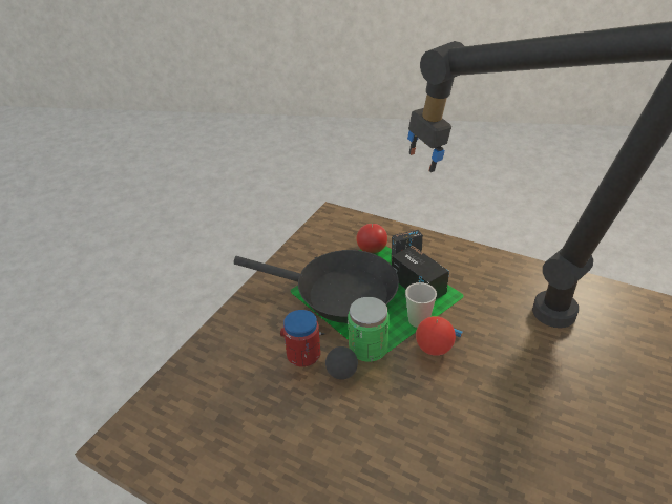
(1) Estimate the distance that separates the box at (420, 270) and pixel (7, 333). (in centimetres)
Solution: Somewhere around 213.4 cm.
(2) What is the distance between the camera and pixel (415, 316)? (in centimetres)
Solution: That's 121.8 cm.
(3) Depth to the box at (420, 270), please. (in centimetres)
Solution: Somewhere near 128.7 cm.
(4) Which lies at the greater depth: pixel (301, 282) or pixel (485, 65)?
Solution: Pixel (301, 282).
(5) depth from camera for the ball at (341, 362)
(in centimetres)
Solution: 109.6 cm.
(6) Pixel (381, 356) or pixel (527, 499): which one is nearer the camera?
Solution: Pixel (527, 499) is the nearer one.
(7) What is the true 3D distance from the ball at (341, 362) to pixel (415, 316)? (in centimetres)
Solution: It's about 21.9 cm.
